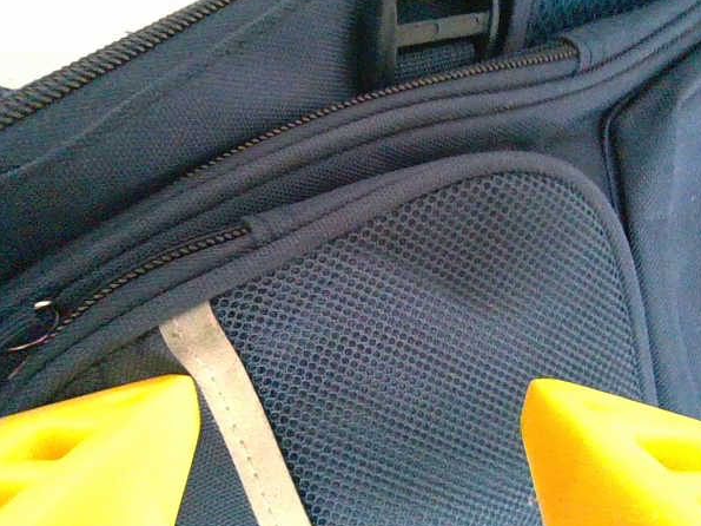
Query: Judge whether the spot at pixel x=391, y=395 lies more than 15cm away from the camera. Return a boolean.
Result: false
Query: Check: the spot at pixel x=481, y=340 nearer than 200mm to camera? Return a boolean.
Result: true
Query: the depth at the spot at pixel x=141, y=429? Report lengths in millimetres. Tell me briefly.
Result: The z-distance from the camera to the spot at pixel x=141, y=429 is 74mm.
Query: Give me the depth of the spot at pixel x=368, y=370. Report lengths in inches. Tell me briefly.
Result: Looking through the camera, the spot at pixel x=368, y=370 is about 4.2in away.
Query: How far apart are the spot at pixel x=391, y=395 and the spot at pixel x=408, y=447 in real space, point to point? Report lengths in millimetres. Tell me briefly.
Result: From the spot at pixel x=391, y=395 to the spot at pixel x=408, y=447 it is 15mm.
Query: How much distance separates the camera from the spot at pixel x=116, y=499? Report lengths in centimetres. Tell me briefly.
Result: Relative to the camera, the spot at pixel x=116, y=499 sits at a depth of 6.7cm.
